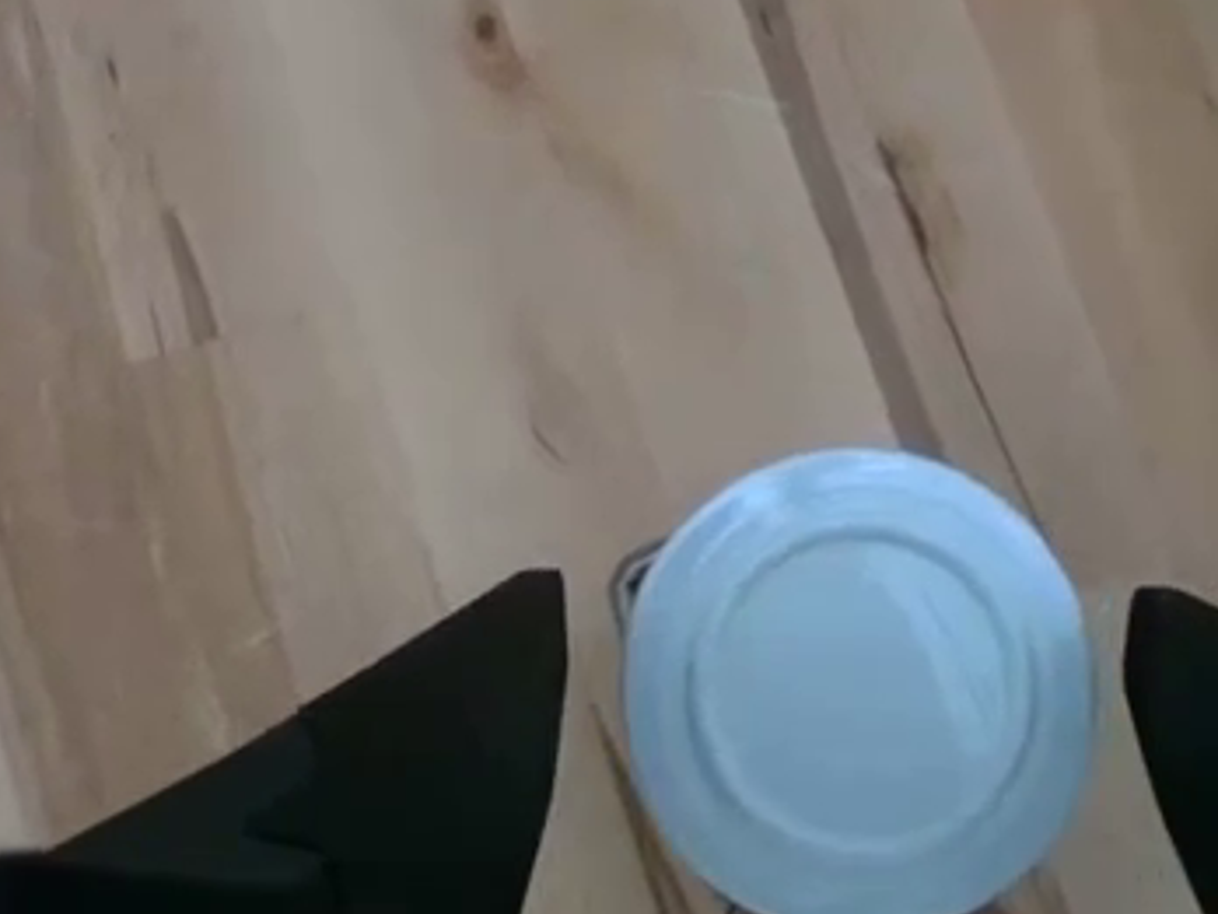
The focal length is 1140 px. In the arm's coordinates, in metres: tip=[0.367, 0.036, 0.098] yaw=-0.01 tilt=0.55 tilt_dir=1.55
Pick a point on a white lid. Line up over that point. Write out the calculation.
White lid: at (855, 688)
Where the gripper would land: (855, 630)
Error right in the picture ≈ 0.000 m
Error up in the picture ≈ -0.005 m
Picture right, in the arm's axes = (cos(yaw), sin(yaw)) = (cos(-0.01), sin(-0.01)) = (1.000, -0.010)
Picture up, in the arm's axes = (-sin(yaw), cos(yaw)) = (0.010, 1.000)
Move = error right · picture right + error up · picture up = 0.000 · (1.000, -0.010) + (-0.005) · (0.010, 1.000) = (0.000, -0.005) m
New position = tip + move = (0.367, 0.036) + (0.000, -0.005) = (0.367, 0.031) m
Distance to move = √(0.000² + (-0.005)²) = 0.005 m
Lined up before the move (within 0.02 m)? 0.005 < 0.02, so yes
